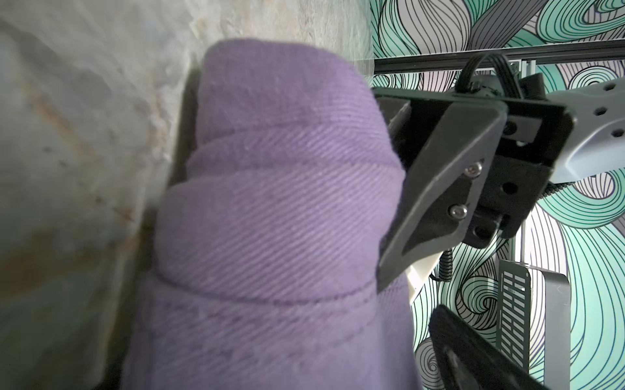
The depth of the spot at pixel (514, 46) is 19 inches.
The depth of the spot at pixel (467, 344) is 3 inches.
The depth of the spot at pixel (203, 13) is 3 inches.
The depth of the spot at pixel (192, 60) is 3 inches.
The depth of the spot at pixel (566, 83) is 18 inches.
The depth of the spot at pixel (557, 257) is 19 inches.
